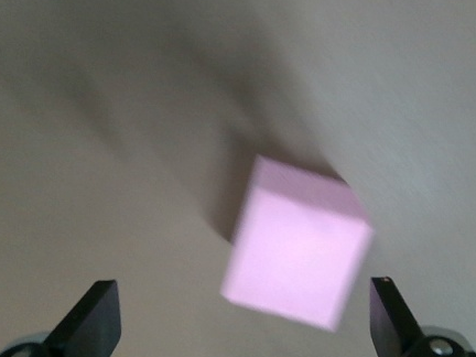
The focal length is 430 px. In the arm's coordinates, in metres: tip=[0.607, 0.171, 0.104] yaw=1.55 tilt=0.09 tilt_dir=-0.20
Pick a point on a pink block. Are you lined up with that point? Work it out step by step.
Pink block: pixel (304, 230)
Spot straight below the gripper: (252, 228)
Gap right in the image ≈ 0.026 m
Gap up in the image ≈ -0.001 m
Image right, in the arm's axes = (cos(yaw), sin(yaw)) = (cos(1.55), sin(1.55)) = (0.021, 1.000)
Image up, in the arm's axes = (-sin(yaw), cos(yaw)) = (-1.000, 0.021)
Move = gap right × image right + gap up × image up = 0.026 × (0.021, 1.000) + (-0.001) × (-1.000, 0.021) = (0.002, 0.026) m
New position = tip + move = (0.607, 0.171) + (0.002, 0.026) = (0.609, 0.197) m
Distance to move = √(0.002² + 0.026²) = 0.026 m
Lined up (within 0.02 m)? 0.026 ≥ 0.02, so no
